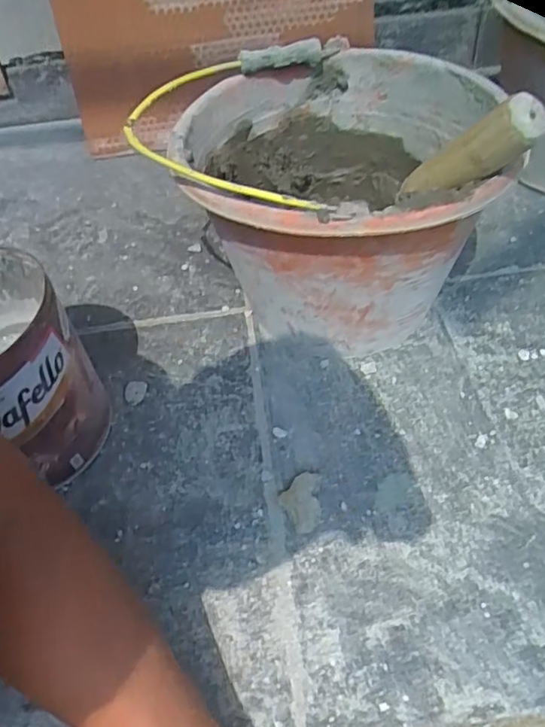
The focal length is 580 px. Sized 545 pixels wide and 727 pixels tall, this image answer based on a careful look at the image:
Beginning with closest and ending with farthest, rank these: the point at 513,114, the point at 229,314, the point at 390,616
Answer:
the point at 513,114
the point at 390,616
the point at 229,314

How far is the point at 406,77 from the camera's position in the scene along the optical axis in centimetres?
55.7

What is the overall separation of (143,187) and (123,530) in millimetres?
492

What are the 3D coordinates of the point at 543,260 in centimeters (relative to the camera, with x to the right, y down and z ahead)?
(29.9, -11.3, 63.8)

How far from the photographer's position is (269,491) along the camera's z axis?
48.3 centimetres

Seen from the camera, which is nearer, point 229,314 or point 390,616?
point 390,616

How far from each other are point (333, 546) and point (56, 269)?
45.9cm

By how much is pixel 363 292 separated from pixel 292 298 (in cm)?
6.2

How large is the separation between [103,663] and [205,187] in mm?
311

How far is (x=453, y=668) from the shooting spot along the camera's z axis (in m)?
0.392

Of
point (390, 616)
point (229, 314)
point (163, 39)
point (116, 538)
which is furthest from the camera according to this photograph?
point (163, 39)

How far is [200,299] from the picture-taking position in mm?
635

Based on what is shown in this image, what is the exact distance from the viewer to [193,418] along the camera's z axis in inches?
21.12

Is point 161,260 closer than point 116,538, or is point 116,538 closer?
point 116,538

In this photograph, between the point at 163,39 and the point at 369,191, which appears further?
the point at 163,39

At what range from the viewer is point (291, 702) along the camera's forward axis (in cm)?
38.7

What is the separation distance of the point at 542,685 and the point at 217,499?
26.6 cm

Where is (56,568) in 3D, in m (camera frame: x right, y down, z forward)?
(-0.114, 0.109, 0.306)

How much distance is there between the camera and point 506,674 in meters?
0.388

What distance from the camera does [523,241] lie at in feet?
2.175

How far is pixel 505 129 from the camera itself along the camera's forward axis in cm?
37.2

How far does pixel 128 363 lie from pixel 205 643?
0.279m

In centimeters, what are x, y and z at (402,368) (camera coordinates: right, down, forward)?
(12.5, 0.5, 55.6)
